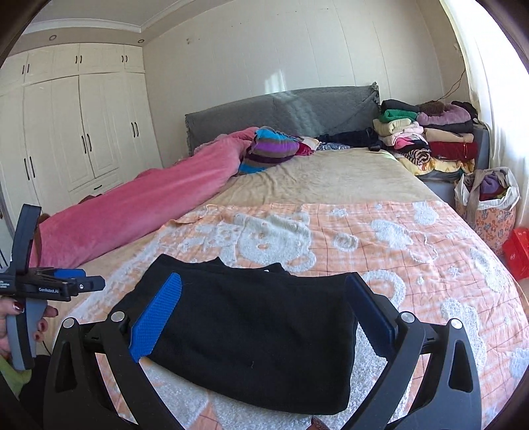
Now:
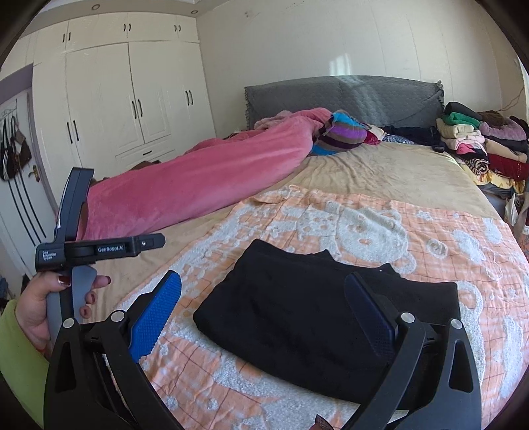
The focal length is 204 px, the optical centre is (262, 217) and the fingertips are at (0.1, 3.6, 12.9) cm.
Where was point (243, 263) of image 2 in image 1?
[147, 273]
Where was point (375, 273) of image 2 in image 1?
[258, 273]
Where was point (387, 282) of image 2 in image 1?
[271, 280]
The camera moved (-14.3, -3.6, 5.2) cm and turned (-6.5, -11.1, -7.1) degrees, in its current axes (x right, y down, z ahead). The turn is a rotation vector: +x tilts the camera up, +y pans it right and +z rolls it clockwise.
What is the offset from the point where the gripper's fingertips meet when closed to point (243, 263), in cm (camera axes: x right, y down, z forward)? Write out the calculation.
In image 1: (147, 273)
Lens distortion: too large to triangulate
Estimated depth: about 37.1 cm
Right of the camera = (x - centre x) * depth / focal length = (243 - 262) * 37.1 / 204 = -3.5 cm
Down from the camera = (y - centre y) * depth / focal length = (263 - 217) * 37.1 / 204 = 8.4 cm
From the fingertips = (right, down, depth) - fingertips = (-3.5, 8.4, 37.1) - (0.1, 3.6, 12.9) = (-3.6, 4.8, 24.2) cm
Would closing now pinch that exact spot? no
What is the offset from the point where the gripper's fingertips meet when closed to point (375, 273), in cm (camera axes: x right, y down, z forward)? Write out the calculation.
In image 1: (258, 273)
Lens distortion: too large to triangulate
Estimated depth: about 29.9 cm
Right of the camera: about 19.1 cm
Down from the camera: about 9.5 cm
From the fingertips = (right, down, depth) - fingertips = (19.1, 9.5, 29.9) - (0.1, 3.6, 12.9) = (19.0, 5.9, 17.0) cm
Would closing now pinch that exact spot? no
